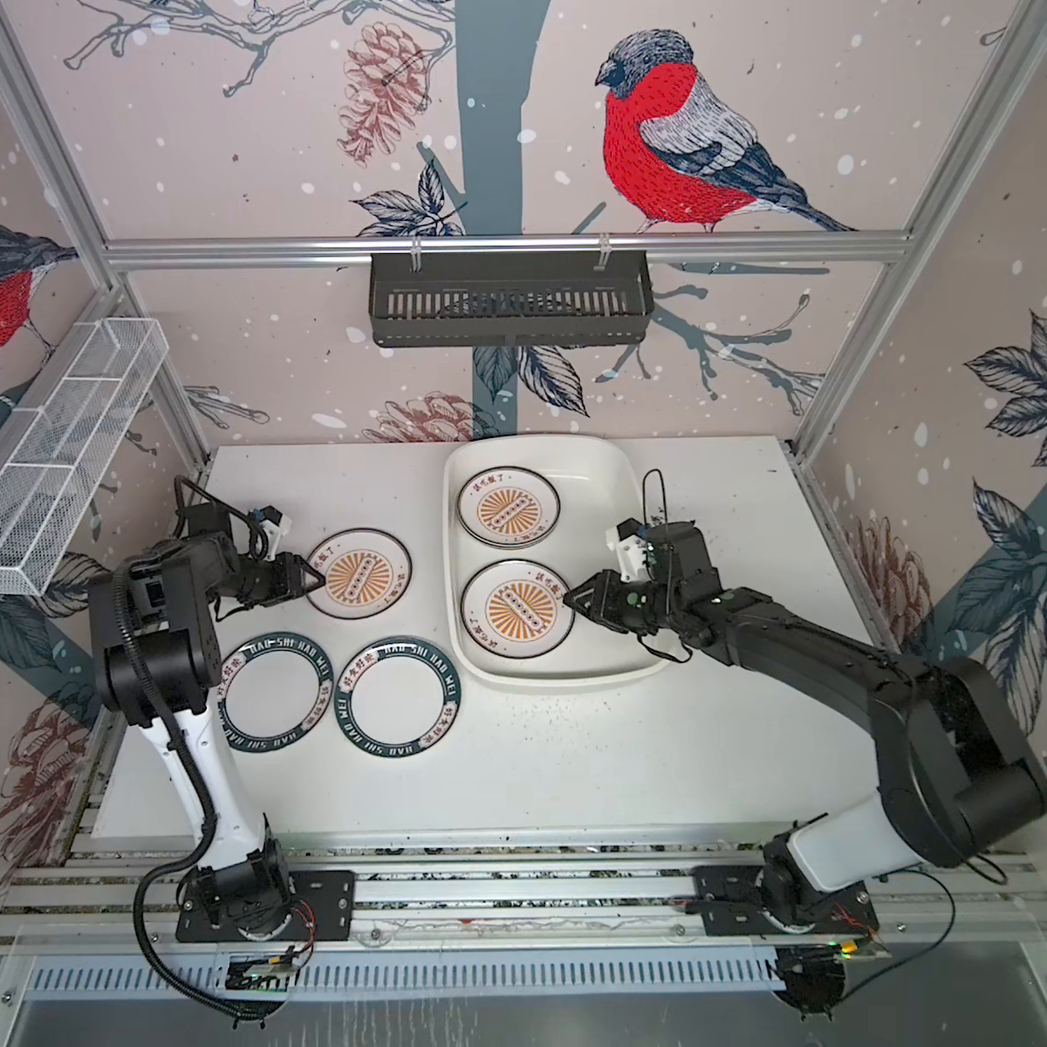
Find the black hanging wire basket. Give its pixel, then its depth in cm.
(414, 300), 95.6 cm
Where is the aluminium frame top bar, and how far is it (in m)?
(119, 250), 0.944 m
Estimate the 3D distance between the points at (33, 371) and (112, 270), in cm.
20.9
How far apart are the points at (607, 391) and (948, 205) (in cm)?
55.0
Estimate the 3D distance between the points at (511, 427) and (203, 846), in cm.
86.2
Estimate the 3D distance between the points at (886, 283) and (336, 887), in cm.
116.0
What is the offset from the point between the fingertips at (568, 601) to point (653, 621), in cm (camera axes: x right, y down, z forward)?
8.3, 0.5, -12.9
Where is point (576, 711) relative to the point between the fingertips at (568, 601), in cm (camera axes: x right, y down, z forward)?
1.3, 15.9, 1.0
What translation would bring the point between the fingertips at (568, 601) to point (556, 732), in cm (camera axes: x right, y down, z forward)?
-1.9, 18.2, -0.9
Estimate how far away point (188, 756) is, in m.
0.585
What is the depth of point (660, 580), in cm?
74.1
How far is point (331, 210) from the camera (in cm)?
92.8
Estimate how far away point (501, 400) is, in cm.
120.8
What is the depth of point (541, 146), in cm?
87.4
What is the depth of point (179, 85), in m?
0.804
